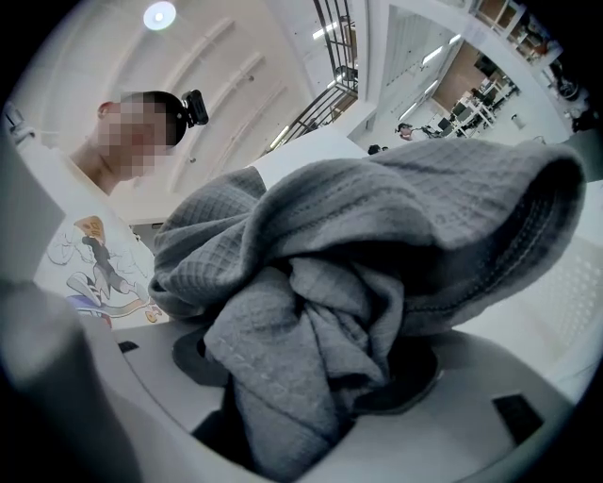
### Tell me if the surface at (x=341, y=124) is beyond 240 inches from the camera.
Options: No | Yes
No

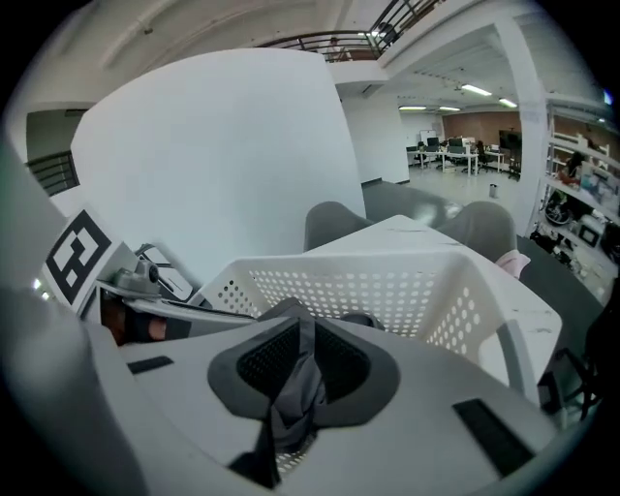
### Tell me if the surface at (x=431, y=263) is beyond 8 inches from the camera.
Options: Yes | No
No

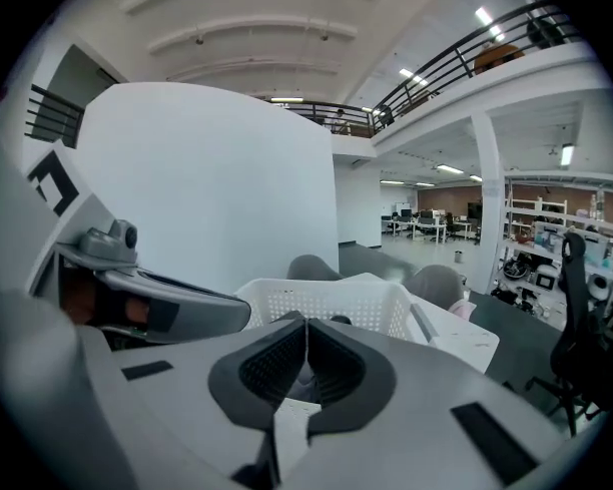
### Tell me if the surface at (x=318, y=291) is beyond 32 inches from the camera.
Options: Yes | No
No

